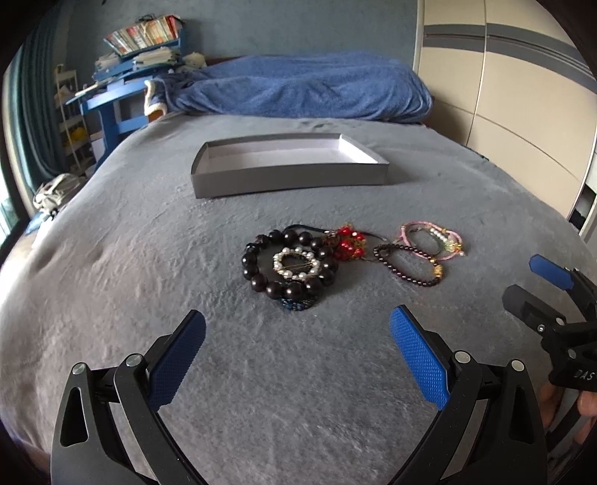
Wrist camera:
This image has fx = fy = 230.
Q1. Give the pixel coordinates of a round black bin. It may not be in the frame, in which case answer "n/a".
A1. n/a

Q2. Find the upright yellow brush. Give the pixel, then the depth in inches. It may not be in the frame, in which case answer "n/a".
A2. n/a

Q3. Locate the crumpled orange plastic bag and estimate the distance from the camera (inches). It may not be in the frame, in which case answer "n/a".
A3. n/a

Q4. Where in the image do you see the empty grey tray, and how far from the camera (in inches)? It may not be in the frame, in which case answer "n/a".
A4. (291, 179), 11.9in

